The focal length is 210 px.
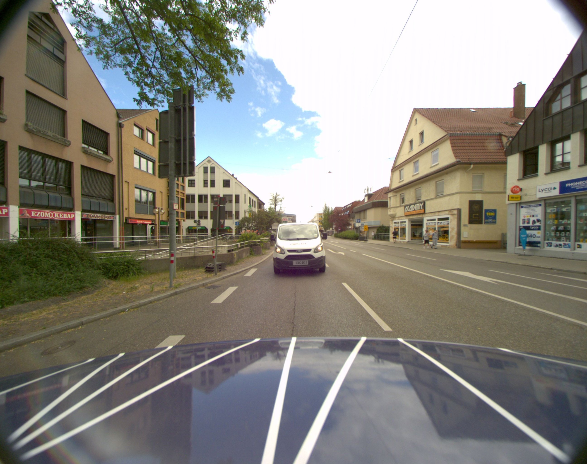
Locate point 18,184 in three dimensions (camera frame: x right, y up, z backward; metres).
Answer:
(-15.27, 2.72, -11.38)

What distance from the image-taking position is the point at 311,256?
23.8 feet

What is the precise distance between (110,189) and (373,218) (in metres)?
42.6

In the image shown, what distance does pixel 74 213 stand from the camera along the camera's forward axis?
565 inches

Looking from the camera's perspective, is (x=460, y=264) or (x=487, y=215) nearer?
(x=460, y=264)

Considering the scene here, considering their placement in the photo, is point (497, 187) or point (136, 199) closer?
point (497, 187)

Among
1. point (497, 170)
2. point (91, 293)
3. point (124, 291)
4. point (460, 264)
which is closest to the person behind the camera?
point (91, 293)

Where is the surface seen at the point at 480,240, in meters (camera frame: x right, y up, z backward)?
(15.54, -0.49, -17.19)

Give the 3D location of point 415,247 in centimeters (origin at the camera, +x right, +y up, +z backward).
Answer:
(1204, -129, -2053)

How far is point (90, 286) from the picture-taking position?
5368mm

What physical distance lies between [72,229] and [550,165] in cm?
2987

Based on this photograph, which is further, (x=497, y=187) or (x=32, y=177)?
(x=497, y=187)

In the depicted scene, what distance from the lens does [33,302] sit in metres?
4.24

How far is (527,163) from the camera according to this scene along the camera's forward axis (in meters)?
12.7

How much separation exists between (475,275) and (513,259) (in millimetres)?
7051

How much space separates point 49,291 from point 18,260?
126 centimetres

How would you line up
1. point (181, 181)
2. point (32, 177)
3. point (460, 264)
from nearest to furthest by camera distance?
1. point (181, 181)
2. point (460, 264)
3. point (32, 177)

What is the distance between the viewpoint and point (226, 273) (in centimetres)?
839

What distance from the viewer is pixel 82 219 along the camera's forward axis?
48.9ft

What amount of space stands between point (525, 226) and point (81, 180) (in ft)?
97.2

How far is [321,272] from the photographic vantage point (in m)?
7.88

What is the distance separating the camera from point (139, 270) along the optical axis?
23.0 ft

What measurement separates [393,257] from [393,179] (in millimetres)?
20213
